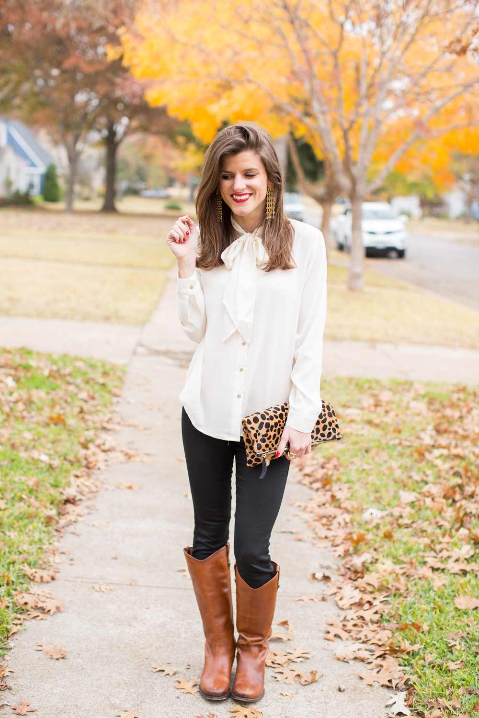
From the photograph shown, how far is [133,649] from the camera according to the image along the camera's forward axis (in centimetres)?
283

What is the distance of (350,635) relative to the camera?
10.0ft

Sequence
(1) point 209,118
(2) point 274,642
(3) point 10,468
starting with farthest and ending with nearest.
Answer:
(1) point 209,118, (3) point 10,468, (2) point 274,642

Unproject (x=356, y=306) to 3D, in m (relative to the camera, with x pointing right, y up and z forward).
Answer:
(2.08, 0.94, 11.60)

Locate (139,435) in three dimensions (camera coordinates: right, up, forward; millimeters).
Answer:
(-831, -636, 5387)

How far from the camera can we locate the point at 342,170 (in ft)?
41.7

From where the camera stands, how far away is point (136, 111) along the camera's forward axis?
1287 inches

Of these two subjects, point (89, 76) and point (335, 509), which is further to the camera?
point (89, 76)

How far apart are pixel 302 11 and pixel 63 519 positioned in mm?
10674

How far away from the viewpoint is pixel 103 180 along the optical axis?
76750 millimetres

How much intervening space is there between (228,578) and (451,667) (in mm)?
1016

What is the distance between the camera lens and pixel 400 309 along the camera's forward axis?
11.6m

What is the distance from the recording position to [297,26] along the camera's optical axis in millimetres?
10688

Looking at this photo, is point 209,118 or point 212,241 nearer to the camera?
point 212,241

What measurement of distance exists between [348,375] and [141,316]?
357cm

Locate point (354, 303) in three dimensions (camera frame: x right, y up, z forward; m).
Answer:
(2.09, 1.02, 11.87)

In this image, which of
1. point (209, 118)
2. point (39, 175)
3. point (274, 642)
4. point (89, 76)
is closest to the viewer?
point (274, 642)

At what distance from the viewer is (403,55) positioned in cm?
1030

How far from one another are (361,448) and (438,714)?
293 centimetres

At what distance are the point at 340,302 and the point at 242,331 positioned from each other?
32.1ft

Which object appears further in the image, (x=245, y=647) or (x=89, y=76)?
(x=89, y=76)

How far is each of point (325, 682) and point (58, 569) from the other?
149cm

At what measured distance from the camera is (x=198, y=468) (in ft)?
8.06
